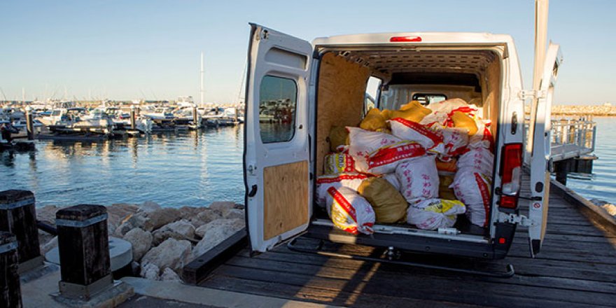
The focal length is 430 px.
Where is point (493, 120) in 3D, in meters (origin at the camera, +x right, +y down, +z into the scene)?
(2.04, -0.37, 4.77)

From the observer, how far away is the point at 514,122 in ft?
11.4

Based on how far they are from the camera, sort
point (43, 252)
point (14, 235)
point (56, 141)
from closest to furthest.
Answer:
point (14, 235)
point (43, 252)
point (56, 141)

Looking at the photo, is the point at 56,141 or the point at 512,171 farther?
the point at 56,141

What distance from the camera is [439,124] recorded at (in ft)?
16.4

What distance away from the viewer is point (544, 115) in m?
3.42

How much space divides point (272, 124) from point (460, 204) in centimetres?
191

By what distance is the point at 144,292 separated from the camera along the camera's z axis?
366cm

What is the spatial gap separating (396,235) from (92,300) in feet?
8.45

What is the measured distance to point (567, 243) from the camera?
495 centimetres

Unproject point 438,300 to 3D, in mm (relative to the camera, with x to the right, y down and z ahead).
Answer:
(1045, 1174, 3471)

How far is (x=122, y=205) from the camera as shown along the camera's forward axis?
40.1 ft

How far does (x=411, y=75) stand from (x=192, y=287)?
4849 millimetres

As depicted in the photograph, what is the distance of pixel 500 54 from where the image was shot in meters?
3.65

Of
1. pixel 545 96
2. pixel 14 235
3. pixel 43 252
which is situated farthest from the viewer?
pixel 43 252

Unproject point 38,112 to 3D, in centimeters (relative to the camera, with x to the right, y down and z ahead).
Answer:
(-3813, -588, 6125)

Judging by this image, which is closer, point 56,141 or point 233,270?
point 233,270

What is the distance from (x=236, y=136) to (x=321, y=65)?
42917mm

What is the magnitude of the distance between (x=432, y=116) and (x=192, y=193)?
13.8 meters

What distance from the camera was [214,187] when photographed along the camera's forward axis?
18.8m

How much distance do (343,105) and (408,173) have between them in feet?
4.78

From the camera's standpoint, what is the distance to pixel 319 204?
4.58m

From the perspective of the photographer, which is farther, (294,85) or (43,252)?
(43,252)
